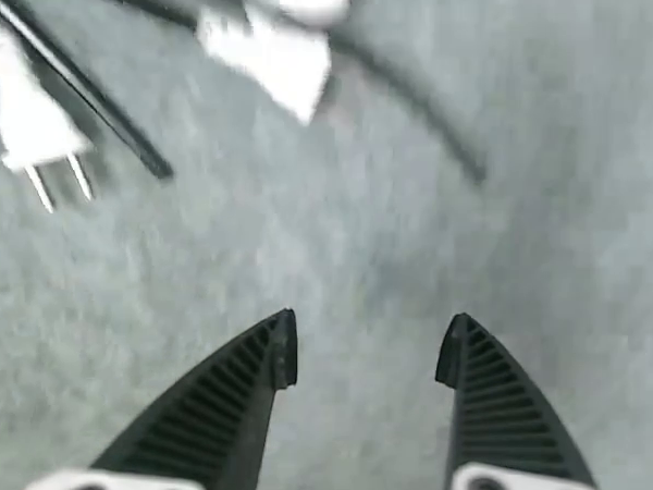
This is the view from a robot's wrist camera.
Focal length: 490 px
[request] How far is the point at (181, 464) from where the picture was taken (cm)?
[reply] roughly 8.3 cm
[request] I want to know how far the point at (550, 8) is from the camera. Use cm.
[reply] roughly 18.3 cm
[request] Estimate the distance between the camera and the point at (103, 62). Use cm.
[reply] roughly 16.3 cm
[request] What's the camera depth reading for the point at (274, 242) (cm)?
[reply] roughly 18.5 cm
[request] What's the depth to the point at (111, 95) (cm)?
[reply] roughly 16.6 cm
